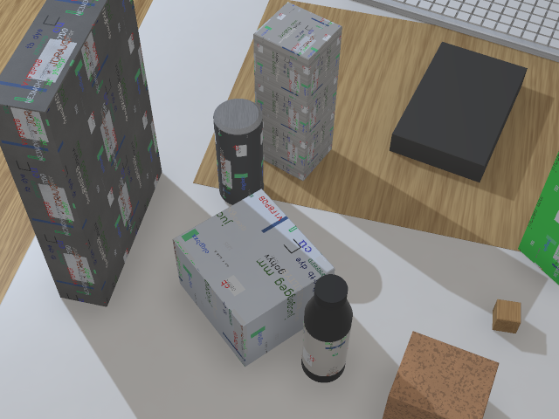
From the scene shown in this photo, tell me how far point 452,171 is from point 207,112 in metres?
0.321

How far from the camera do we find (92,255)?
81.4 centimetres

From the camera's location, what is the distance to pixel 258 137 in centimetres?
89.1

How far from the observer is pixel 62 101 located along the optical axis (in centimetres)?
67.7

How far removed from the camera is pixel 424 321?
882 mm

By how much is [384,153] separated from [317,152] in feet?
0.304

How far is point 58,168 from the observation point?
706 mm

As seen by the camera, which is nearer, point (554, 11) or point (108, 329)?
point (108, 329)

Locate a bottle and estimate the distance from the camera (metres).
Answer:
[327,330], 0.754 metres

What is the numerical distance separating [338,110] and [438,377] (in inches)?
16.78

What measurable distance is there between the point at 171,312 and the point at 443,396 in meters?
0.305

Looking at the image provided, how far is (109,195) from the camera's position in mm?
833

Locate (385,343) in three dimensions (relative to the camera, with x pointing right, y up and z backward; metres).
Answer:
(0.112, -0.141, -0.866)

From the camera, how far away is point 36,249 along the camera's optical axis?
936 millimetres

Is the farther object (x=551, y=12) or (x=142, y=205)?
(x=551, y=12)

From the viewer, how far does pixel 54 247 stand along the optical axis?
81.3 centimetres

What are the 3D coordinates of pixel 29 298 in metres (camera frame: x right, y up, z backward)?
(-0.273, -0.098, -0.896)

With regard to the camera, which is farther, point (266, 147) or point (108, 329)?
point (266, 147)
